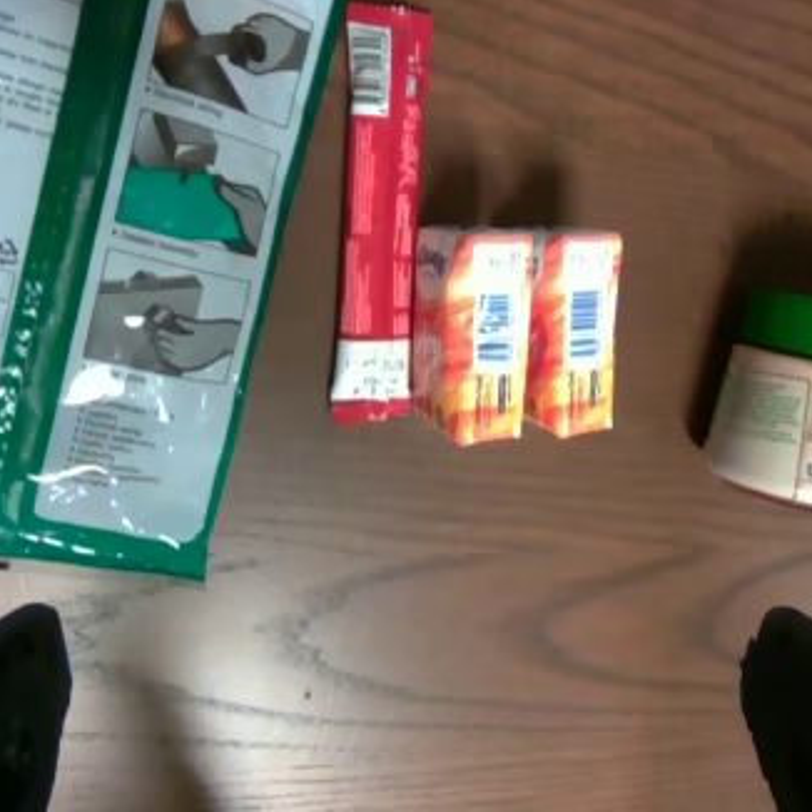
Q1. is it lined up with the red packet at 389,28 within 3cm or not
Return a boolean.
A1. false

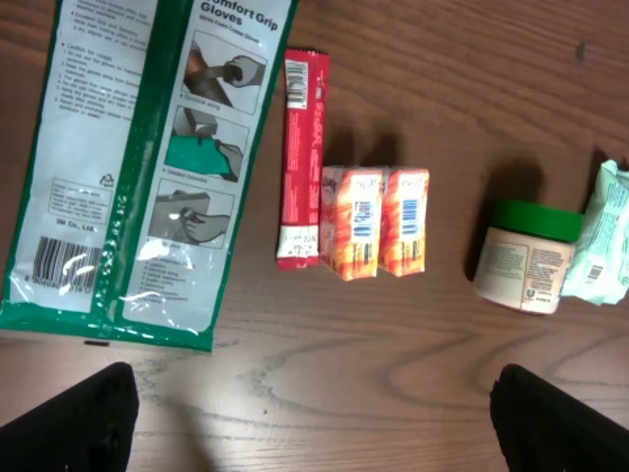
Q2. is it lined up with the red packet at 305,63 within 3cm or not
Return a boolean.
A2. false

